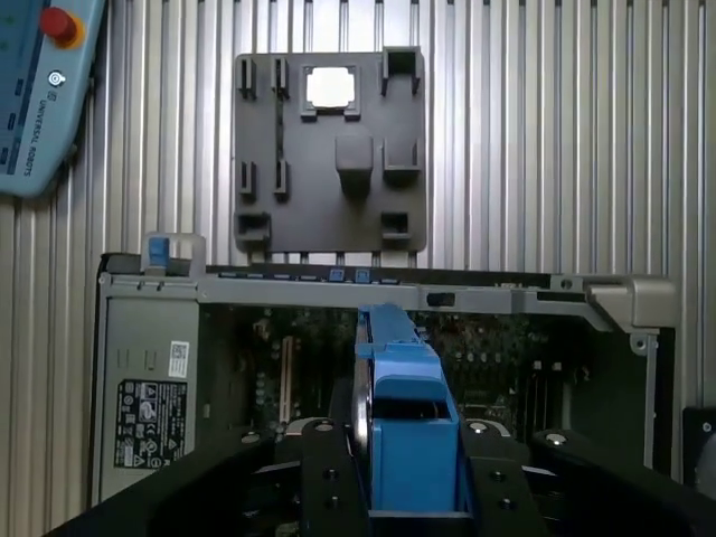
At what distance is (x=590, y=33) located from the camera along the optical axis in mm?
490

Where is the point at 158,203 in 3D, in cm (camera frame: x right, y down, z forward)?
(-22.1, -7.8, 48.5)

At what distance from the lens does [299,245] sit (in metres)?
0.480

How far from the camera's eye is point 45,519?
48.3 cm

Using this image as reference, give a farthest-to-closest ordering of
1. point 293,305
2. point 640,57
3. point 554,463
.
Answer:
point 640,57, point 293,305, point 554,463

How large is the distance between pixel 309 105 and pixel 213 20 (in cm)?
15.0

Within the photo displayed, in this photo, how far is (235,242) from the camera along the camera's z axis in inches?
19.07

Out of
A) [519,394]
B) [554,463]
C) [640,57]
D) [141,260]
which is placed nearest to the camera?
[554,463]

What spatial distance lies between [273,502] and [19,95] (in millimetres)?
535

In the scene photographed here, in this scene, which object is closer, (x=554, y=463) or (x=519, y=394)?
(x=554, y=463)

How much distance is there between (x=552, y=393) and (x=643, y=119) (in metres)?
0.320

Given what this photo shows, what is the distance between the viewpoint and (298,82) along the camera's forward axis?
479 mm

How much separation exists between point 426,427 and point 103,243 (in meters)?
0.481

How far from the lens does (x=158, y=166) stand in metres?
0.486

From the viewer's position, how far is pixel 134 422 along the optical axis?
31.5 centimetres

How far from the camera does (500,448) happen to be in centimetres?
11.0

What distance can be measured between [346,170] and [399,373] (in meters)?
0.249

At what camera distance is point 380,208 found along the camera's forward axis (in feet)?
1.580

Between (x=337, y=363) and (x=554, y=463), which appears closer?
(x=554, y=463)

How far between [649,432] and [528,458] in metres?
0.266

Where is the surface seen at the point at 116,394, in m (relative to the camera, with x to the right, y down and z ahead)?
(-0.174, 0.087, 0.315)

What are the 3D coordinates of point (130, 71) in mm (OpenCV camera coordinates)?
(-256, -227, 489)

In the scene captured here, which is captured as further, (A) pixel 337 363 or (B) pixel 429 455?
(A) pixel 337 363
